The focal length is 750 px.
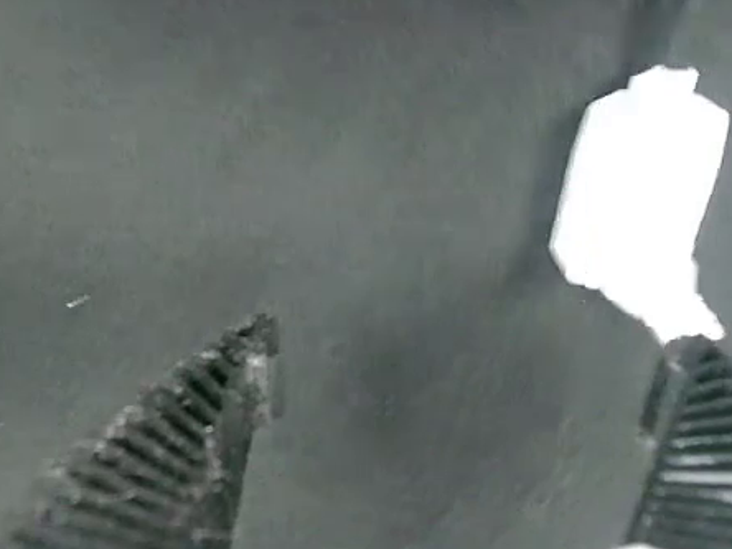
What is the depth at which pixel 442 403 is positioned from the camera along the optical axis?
25.9 cm

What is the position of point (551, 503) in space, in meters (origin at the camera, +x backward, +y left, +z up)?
(-0.286, -0.068, -0.085)

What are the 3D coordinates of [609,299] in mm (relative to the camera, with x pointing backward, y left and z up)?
(-245, -78, -8)

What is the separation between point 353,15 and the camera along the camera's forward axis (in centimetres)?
19.7

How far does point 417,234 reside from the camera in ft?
0.750

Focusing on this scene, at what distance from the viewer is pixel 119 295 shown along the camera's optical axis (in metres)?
0.230

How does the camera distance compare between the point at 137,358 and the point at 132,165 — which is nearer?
the point at 132,165

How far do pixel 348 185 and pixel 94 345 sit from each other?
0.097m

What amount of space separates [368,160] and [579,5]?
0.070 m

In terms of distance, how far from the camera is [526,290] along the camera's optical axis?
0.791 ft

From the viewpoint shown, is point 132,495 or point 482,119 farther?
point 482,119

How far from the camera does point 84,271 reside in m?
0.225

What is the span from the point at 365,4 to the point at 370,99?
0.026 metres

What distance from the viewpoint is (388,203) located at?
22.3 cm

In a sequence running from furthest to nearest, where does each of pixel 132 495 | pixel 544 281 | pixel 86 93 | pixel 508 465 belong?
pixel 508 465
pixel 544 281
pixel 86 93
pixel 132 495

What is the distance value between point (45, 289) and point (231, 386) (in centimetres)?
14.1

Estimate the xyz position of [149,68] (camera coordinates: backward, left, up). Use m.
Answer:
(-0.199, 0.059, 0.056)

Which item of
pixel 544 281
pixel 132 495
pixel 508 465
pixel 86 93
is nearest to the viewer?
pixel 132 495

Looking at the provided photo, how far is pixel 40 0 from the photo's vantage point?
0.188 meters

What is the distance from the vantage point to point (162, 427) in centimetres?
10.0

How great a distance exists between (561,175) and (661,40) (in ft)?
0.148

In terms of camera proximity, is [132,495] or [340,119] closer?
[132,495]

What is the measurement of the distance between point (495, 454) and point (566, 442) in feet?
0.083
